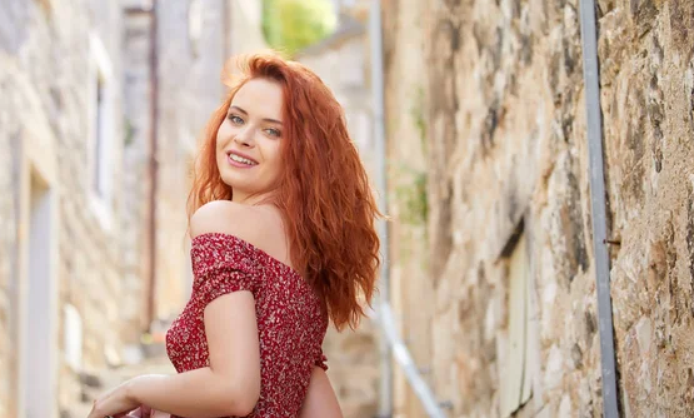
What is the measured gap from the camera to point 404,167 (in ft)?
19.4

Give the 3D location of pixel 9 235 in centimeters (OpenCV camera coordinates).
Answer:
(-180, 14, 625)

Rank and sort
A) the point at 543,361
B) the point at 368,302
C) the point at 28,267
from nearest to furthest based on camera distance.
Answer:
the point at 368,302, the point at 543,361, the point at 28,267

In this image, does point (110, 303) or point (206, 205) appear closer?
point (206, 205)

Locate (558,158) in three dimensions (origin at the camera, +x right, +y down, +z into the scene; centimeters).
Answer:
(47, -11, 261)

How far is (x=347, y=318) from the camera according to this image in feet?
7.42

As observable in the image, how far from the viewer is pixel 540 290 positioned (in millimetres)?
2791

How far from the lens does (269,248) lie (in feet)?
6.73

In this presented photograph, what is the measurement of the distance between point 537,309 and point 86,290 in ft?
20.8

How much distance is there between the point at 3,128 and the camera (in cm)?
612

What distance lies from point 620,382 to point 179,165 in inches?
491

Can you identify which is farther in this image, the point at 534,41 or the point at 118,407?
the point at 534,41

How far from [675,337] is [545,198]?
0.98 m

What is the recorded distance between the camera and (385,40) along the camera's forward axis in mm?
9114

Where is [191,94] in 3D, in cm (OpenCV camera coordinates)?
(-209, -154, 1581)

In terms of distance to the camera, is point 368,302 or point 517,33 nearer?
point 368,302

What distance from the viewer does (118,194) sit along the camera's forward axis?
10523 mm

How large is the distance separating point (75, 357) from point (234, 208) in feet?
20.7

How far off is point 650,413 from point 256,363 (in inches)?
25.5

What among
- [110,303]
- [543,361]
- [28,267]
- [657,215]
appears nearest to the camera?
[657,215]

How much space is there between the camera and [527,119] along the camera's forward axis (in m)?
2.97

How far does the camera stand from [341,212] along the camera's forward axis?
218 centimetres

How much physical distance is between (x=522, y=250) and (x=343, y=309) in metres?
0.99
